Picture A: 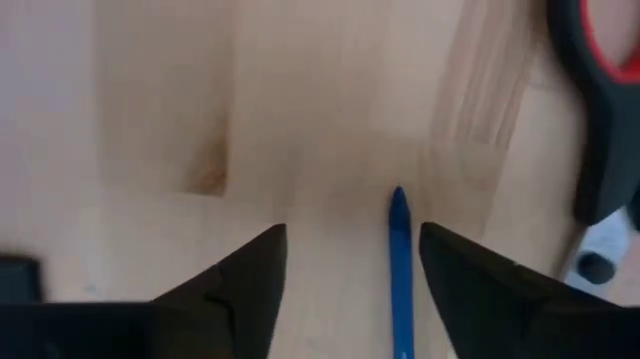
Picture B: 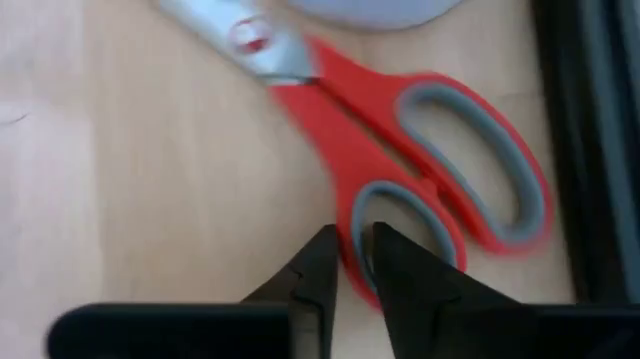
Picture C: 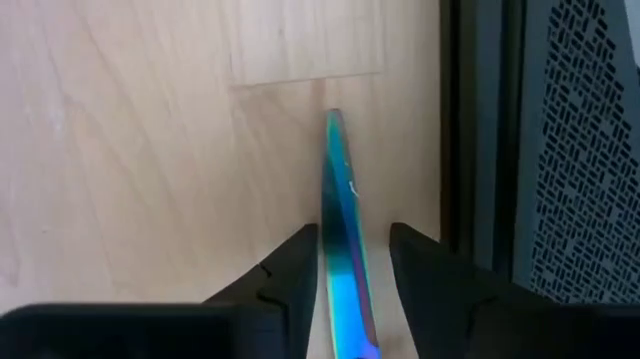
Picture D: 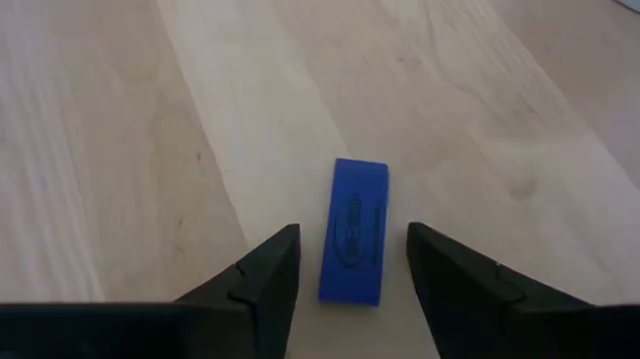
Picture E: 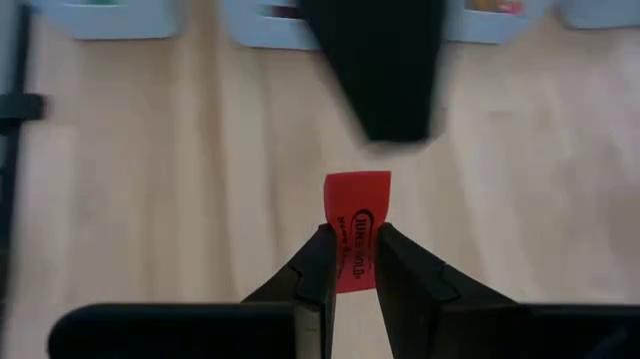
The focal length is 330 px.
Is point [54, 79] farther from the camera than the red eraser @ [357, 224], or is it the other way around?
point [54, 79]
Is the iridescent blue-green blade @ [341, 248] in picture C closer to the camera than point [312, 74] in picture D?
Yes
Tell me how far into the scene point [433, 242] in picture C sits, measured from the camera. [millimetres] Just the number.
87
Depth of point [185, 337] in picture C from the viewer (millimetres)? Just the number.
36
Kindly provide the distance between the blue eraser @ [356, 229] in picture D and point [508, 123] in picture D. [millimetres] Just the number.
76
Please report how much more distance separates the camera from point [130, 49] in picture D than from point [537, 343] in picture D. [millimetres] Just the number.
80
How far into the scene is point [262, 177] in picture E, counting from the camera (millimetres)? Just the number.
311
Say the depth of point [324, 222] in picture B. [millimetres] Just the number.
89
